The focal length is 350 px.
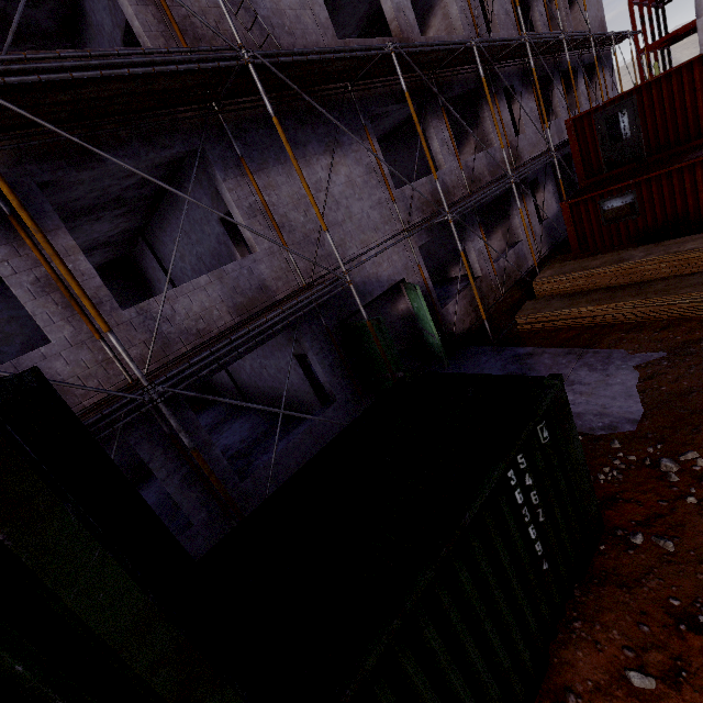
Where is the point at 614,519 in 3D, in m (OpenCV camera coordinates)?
(3.66, 2.33, 4.89)

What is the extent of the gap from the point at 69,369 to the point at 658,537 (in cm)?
872

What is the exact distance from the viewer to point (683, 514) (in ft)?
15.1

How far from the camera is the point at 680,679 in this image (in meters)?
3.44

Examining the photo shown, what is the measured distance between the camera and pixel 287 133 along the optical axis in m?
8.23

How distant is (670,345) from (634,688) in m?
6.77

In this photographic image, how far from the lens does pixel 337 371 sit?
29.2 feet

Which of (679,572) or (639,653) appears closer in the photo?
(639,653)

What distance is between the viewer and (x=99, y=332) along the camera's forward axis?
18.6ft

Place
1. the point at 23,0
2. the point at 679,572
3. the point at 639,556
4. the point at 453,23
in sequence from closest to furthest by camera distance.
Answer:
the point at 679,572
the point at 639,556
the point at 23,0
the point at 453,23

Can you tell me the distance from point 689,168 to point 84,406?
16598 mm

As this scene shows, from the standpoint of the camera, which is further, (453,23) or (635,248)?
(453,23)

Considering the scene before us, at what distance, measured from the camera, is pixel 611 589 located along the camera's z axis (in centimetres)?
418

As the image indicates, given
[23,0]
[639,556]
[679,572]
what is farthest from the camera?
[23,0]

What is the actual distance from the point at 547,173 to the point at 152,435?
20.1 meters

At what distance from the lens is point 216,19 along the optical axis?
7285 mm

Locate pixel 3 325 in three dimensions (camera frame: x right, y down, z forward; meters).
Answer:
(-10.77, -0.80, 10.89)

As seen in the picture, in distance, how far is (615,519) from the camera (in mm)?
4883

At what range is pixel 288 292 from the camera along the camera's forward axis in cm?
810

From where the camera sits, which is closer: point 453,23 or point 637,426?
point 637,426

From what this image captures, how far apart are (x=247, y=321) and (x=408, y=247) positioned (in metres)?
5.87

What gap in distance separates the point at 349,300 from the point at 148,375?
500cm

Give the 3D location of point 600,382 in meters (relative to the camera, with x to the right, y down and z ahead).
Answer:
(5.28, 0.66, 7.45)
